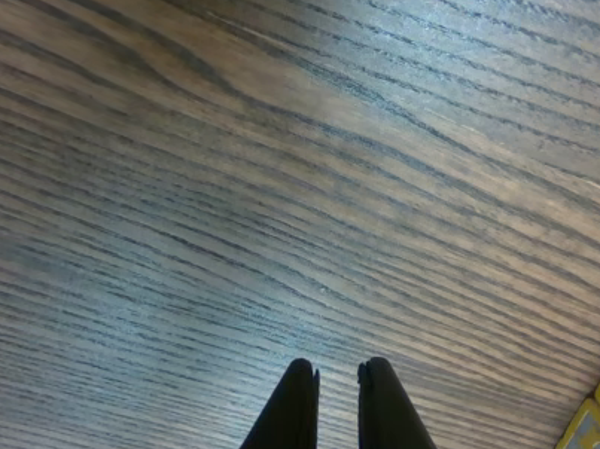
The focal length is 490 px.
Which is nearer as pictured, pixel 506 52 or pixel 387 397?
pixel 387 397

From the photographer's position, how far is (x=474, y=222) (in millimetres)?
134

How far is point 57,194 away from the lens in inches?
5.03

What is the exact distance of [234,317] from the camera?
0.144 m

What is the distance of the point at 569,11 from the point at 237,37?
8.1 centimetres

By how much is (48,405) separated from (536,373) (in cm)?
15.6

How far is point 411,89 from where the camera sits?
0.119 m

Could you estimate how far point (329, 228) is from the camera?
0.438 ft

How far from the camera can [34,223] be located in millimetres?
131

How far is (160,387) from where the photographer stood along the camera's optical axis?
0.154 metres

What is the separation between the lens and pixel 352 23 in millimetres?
112

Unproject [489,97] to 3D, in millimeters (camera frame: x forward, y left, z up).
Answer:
(120, -48, 33)

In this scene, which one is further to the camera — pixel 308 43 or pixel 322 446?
pixel 322 446

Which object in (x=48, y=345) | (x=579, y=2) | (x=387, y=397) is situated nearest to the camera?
(x=387, y=397)

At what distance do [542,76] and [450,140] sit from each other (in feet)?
0.092

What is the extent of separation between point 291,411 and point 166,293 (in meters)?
0.078

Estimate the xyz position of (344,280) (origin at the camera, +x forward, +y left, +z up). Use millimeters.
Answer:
(140, -13, -16)

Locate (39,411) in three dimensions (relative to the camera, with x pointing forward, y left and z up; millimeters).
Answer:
(156, 80, -58)

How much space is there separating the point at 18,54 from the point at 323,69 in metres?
0.070

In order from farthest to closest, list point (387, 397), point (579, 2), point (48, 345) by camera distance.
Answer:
1. point (48, 345)
2. point (579, 2)
3. point (387, 397)

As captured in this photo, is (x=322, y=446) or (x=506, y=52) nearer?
(x=506, y=52)

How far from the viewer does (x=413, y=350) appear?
15.1 cm

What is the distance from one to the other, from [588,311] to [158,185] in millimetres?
135
